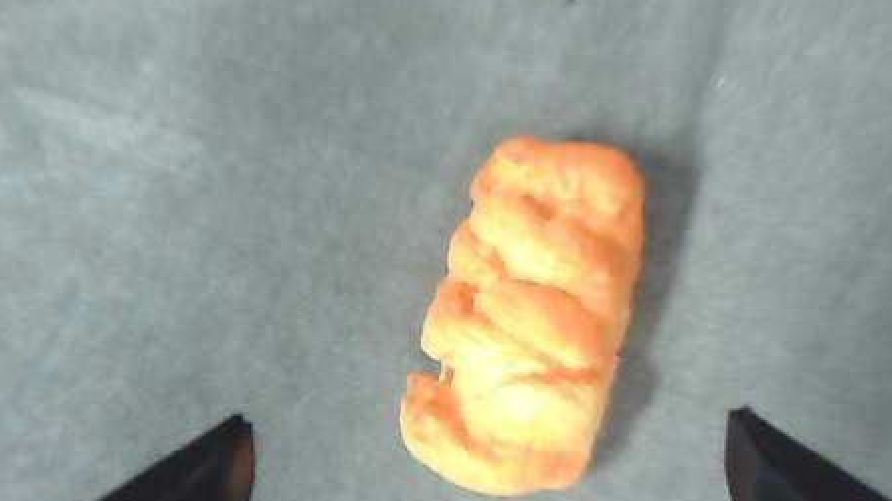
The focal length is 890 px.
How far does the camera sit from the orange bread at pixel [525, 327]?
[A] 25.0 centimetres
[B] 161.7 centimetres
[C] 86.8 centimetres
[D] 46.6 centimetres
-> A
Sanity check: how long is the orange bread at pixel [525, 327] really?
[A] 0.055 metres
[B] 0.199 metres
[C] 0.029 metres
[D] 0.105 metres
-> D
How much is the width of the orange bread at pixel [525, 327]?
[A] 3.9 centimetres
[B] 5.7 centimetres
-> B
